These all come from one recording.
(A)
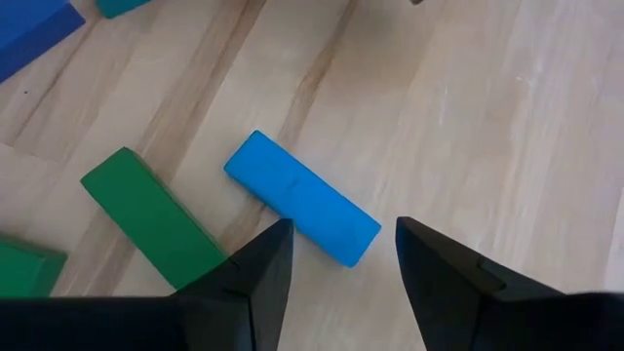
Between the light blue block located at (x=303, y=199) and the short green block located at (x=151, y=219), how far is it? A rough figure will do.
0.07 meters
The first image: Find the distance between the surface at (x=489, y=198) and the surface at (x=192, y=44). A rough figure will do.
0.18 meters
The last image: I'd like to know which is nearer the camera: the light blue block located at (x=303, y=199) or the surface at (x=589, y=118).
the light blue block located at (x=303, y=199)
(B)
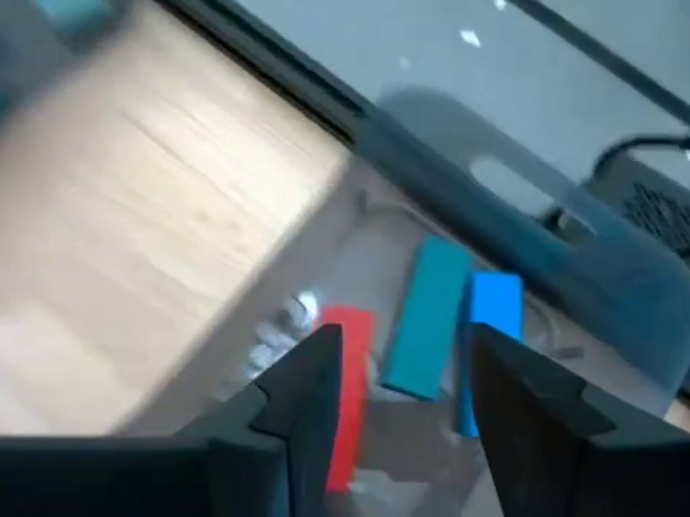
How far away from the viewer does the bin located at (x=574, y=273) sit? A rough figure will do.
0.20 meters
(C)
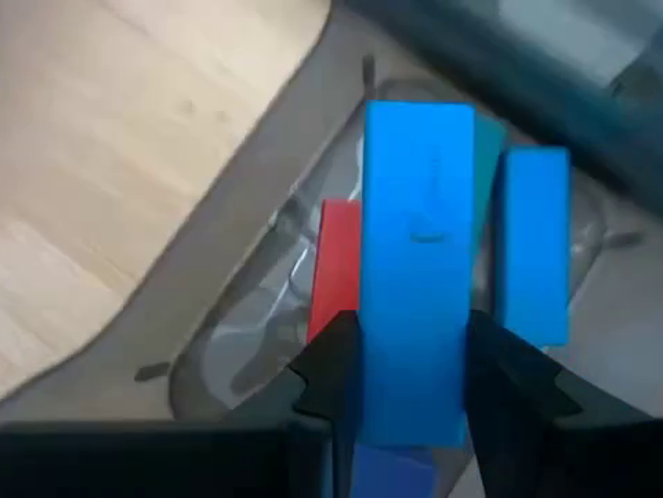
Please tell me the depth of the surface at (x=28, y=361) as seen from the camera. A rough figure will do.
0.19 meters
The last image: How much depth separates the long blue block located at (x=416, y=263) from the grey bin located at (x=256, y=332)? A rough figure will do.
0.09 meters
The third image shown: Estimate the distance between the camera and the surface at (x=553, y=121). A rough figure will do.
0.17 meters
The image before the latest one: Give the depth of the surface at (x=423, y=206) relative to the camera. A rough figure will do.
0.24 meters
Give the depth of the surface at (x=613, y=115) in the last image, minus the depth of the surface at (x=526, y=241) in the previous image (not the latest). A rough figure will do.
-0.06 meters
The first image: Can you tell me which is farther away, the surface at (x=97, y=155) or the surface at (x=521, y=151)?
the surface at (x=521, y=151)
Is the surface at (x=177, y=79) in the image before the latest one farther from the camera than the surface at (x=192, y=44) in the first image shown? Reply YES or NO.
YES
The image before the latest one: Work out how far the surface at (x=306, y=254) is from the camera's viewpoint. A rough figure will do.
0.23 meters
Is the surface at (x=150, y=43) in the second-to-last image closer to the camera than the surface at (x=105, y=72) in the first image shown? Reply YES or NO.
NO
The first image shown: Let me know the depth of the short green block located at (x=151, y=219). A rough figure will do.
0.13 meters
